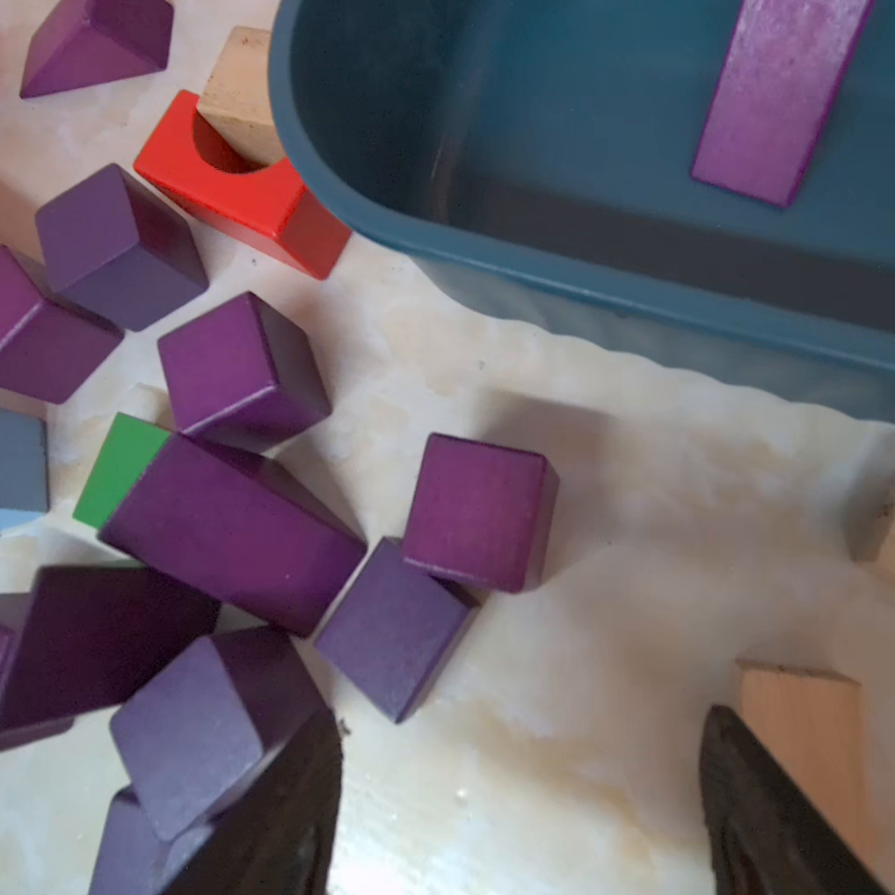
1. After a horizontal flip of the picture, would the purple bricks sit further to the right or left than the edge cube at column 478, row 512?
right
2. Which side of the purple bricks, left or right from the camera's view, is nearer to the edge cube at column 478, row 512 for a hand to reach in?
right
3. Should a rope on the small wood block at column 800, row 722 be pulled leftwards to centre it in the frame?
yes
4. Moving the purple cube at column 215, row 722 which way, left or right, would make it less off-centre in the picture?
right
5. To slide the purple cube at column 215, row 722 away from the centre of the photo, which side of it should I push, right or left?
right
6. Would pushing the small wood block at column 800, row 722 toward the gripper mean moving it leftward in the camera's view?
yes
